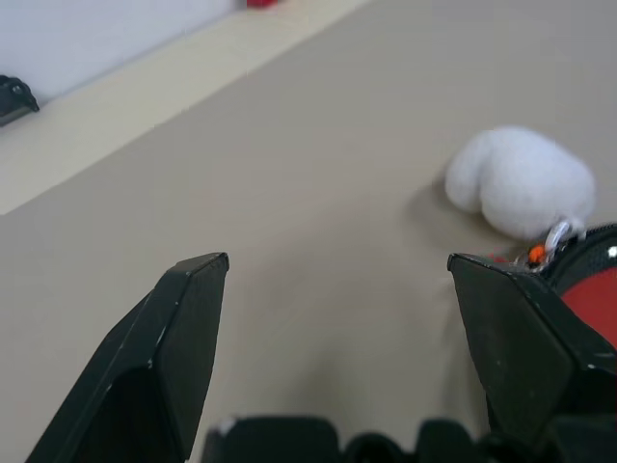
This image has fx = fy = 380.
- the white puff how wide
In millimeters, please.
= 62
